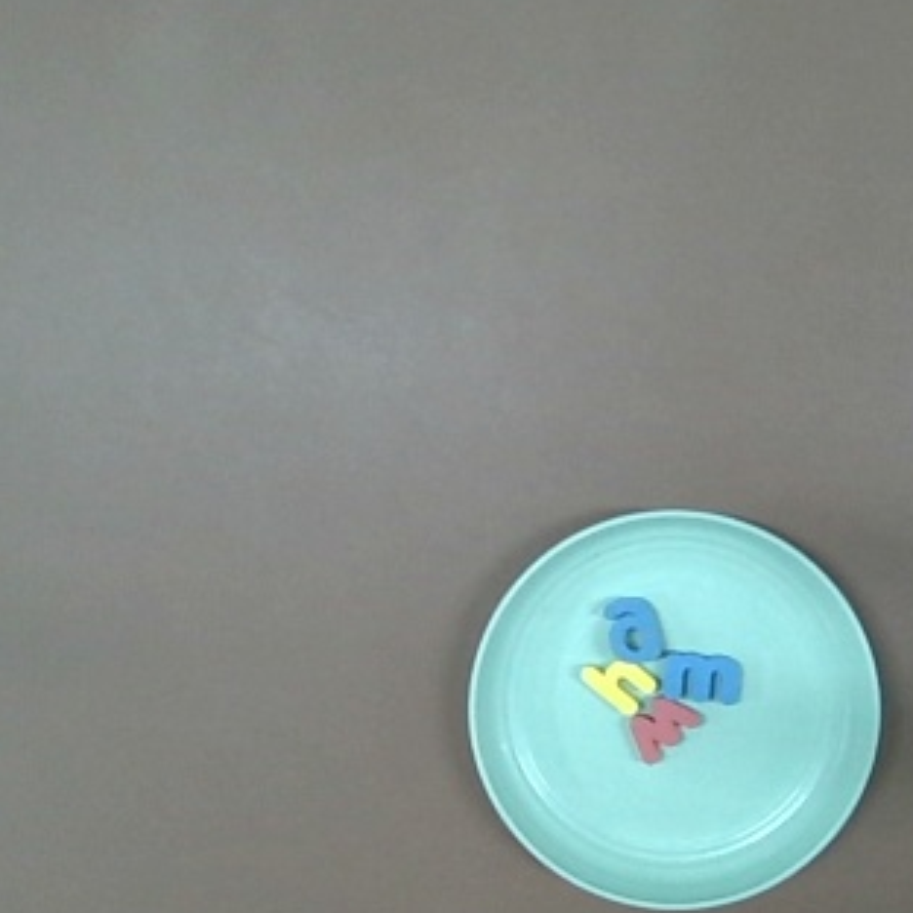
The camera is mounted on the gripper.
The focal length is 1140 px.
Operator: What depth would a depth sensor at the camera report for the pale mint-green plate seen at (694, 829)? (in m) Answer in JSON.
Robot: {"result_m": 0.583}
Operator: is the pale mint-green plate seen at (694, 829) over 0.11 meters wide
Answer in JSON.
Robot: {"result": true}
